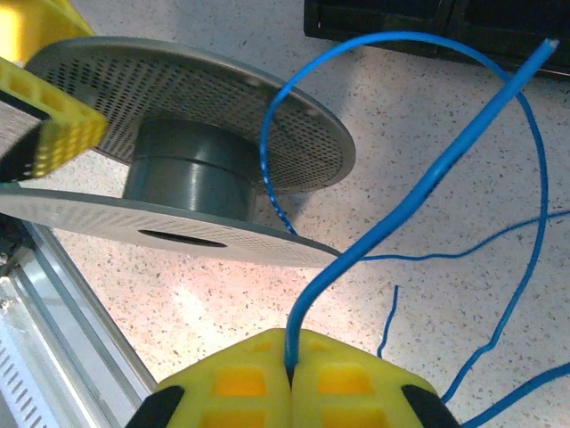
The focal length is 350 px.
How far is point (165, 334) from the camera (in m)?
0.32
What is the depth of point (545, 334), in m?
0.23
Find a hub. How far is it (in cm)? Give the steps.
Pixel: (187, 174)
Endpoints: (134, 155), (258, 178)
Apparent size = √((258 − 134)² + (178 − 155)²) = 126 px
True size ≈ 7.2 cm
Distance from the camera = focal length × true size ÷ apparent size = 350 × 7.2 ÷ 126 = 20.0 cm
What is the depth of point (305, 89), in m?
0.33
